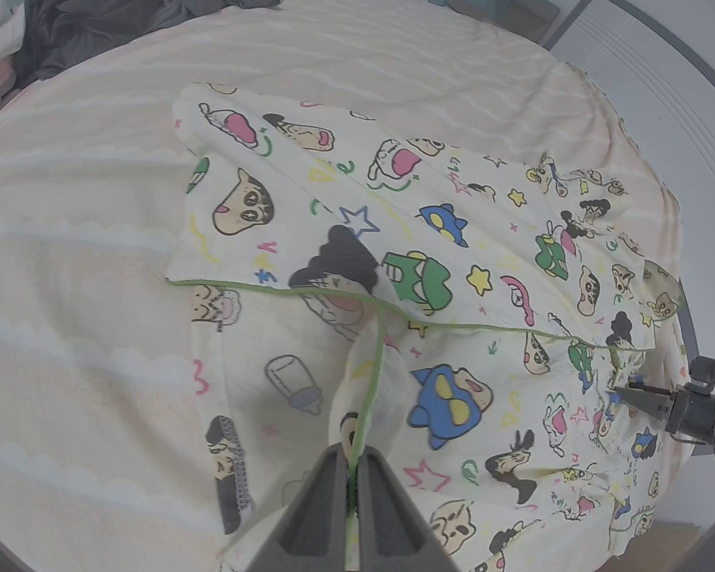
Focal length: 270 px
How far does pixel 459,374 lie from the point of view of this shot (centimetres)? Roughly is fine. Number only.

16

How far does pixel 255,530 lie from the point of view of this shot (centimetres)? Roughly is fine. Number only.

10

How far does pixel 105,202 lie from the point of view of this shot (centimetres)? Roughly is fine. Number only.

15

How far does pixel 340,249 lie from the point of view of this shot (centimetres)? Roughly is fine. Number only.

16

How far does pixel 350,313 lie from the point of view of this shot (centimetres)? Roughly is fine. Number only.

15

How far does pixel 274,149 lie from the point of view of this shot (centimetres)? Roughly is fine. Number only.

18

